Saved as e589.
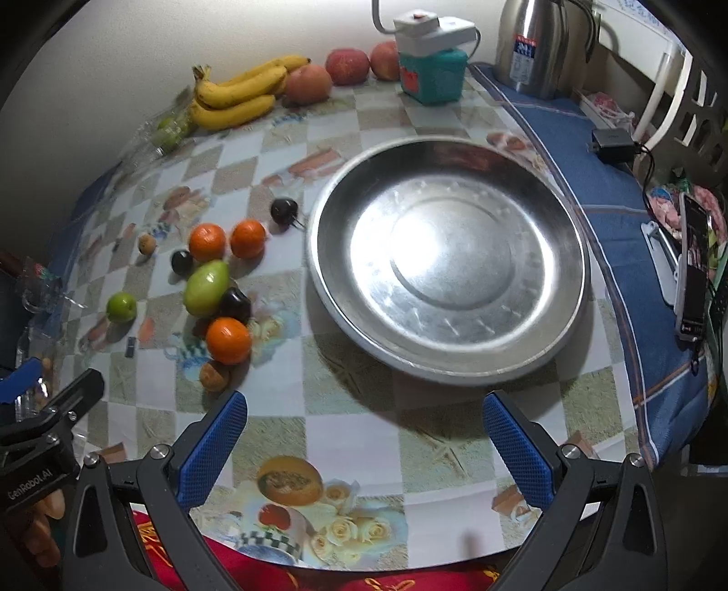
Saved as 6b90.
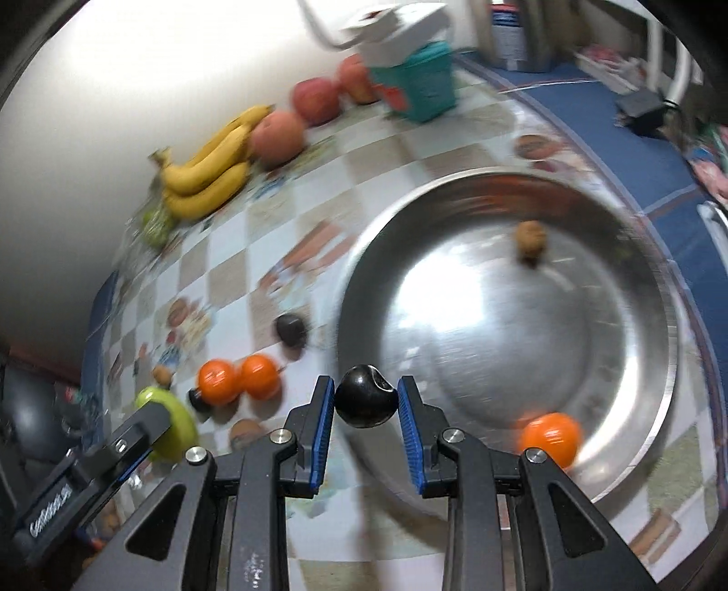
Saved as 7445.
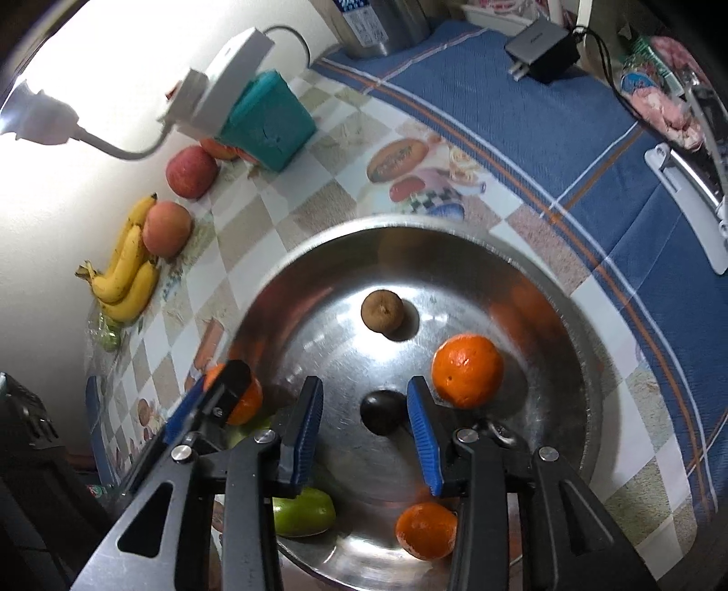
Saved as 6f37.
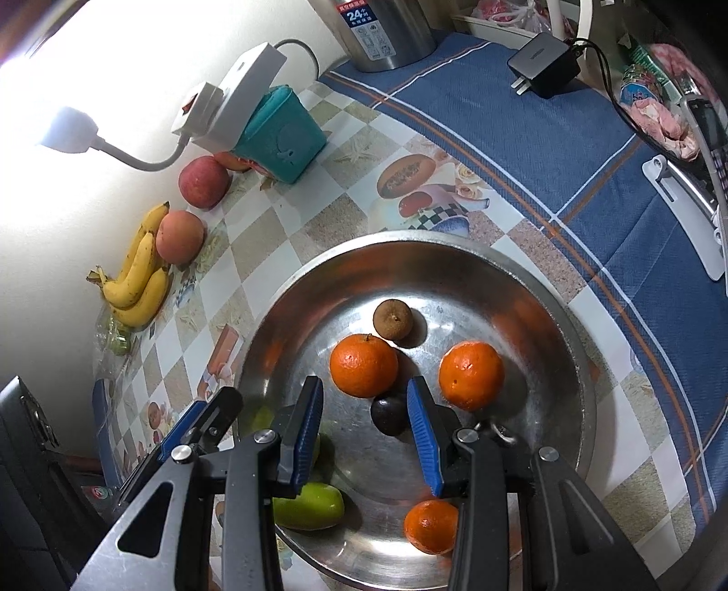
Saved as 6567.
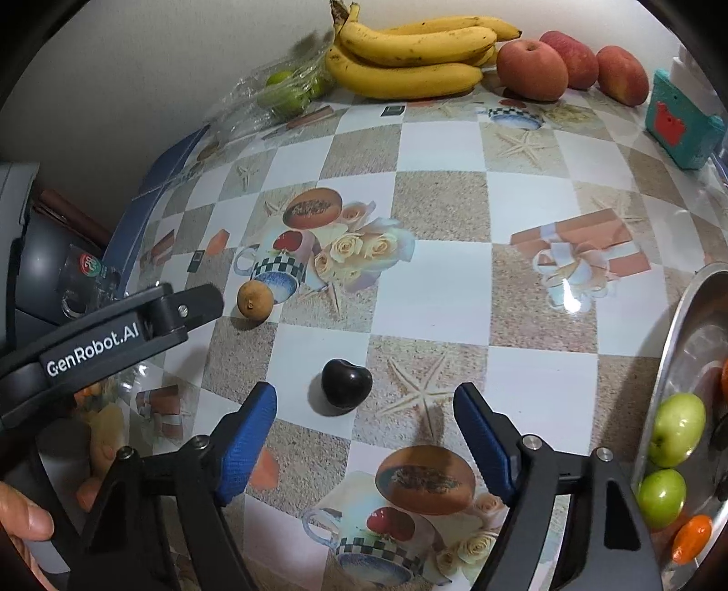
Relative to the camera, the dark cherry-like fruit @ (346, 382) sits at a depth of 13.4cm.
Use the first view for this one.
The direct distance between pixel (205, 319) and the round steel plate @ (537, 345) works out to 27.5cm.
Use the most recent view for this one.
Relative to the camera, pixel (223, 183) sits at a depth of 26.6cm.
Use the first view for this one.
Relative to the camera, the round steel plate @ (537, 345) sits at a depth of 16.6cm.
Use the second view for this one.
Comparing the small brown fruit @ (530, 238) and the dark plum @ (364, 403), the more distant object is the small brown fruit.
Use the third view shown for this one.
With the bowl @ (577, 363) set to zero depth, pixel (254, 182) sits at 16.4cm.
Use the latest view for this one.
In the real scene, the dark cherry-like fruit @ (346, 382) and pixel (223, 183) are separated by 27.1cm, point to point.
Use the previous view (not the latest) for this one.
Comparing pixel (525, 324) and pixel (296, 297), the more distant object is pixel (296, 297).
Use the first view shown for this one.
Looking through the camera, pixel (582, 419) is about 15.9cm away.
